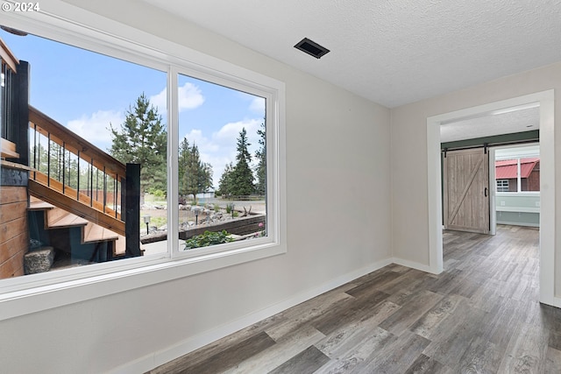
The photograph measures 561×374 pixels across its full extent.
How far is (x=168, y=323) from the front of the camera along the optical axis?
1.63 meters

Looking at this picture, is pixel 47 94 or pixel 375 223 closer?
pixel 47 94

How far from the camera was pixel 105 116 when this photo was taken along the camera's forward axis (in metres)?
1.53

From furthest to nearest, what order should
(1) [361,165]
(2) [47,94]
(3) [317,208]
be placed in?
(1) [361,165], (3) [317,208], (2) [47,94]

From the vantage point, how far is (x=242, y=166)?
85.7 inches

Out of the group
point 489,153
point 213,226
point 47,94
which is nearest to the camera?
point 47,94

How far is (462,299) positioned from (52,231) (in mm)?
3660

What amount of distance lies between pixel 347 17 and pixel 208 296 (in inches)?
93.7

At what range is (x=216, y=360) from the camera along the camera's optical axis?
1.64 m

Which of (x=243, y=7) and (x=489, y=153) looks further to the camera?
(x=489, y=153)

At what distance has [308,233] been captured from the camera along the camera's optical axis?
2.50 meters

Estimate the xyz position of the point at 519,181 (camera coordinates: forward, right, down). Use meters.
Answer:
(7.20, 7.58, -0.17)

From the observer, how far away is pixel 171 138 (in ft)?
5.69

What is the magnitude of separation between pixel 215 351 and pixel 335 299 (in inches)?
52.6

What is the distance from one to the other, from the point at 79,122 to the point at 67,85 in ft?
0.73

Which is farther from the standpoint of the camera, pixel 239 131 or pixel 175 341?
pixel 239 131

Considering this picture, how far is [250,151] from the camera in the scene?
2219 mm

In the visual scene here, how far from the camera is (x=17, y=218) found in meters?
1.27

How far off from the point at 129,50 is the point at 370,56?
202 centimetres

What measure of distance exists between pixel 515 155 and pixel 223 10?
31.7 ft

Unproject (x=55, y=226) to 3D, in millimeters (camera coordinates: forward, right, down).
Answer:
(1396, -1385, 243)

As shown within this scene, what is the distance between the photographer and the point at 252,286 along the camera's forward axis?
2064 mm

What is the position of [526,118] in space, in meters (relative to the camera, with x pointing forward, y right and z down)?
(4.11, 4.46, -1.24)
